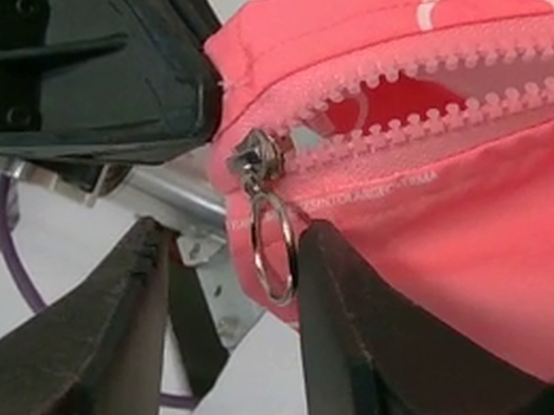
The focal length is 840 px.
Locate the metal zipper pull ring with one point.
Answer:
[263,213]

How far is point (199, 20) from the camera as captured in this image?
0.634 feet

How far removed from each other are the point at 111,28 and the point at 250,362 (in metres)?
0.276

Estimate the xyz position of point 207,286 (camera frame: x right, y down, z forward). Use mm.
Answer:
(-39, 43, 474)

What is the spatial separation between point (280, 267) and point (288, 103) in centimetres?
3.2

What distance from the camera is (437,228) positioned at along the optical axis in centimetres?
16.3

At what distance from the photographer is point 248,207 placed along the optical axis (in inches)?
6.54

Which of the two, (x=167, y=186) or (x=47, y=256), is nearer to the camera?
(x=167, y=186)

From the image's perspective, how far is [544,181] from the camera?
16.1cm

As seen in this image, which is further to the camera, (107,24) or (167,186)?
(167,186)

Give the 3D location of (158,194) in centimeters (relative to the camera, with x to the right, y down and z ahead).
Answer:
(-6.4, -0.8, 45.0)

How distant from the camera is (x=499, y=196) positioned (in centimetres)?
16.1

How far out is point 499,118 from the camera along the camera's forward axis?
15.4 cm

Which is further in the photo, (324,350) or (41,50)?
(41,50)

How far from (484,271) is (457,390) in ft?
0.281

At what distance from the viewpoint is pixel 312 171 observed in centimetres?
16.3

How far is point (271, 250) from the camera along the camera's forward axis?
165 mm

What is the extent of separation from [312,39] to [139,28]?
48mm
